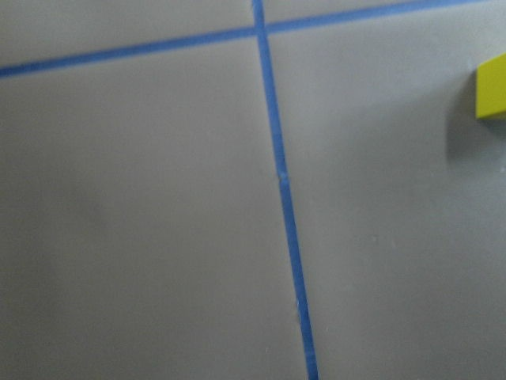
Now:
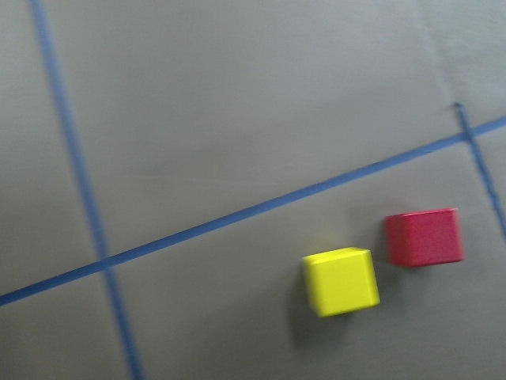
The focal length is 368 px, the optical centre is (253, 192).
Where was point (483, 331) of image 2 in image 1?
out of view
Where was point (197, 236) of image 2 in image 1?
[365, 19]
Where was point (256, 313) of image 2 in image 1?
[413, 115]
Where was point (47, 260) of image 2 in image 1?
[200, 14]
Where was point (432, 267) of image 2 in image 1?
out of view
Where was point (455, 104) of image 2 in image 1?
out of view
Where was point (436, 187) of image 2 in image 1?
out of view
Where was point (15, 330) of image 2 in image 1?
[156, 83]
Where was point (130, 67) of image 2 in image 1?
out of view
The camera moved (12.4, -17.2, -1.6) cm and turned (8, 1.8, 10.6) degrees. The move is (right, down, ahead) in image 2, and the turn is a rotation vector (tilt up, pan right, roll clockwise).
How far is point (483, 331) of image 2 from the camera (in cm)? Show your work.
Match in image 1: out of view, so can't triangulate
Depth by eye ≈ 37.6 cm
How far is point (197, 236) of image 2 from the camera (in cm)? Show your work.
Match in image 1: (365, 19)
Lens distortion: small
Without the rotation = (365, 19) rotated by (-8, -1.8, -10.6) degrees = (320, 64)
Disparity in y = 64 - 236 = -172 px
Pixels from centre = 64 - 192 = -128 px
Depth = (focal length × move down - pixels from centre × move ahead) / disparity = (368 × (-17.2) - (-128) × (-1.6)) / (-172) = (-6329.6 - 204.8) / (-172) = -6534.4 / (-172) = 38.0 cm
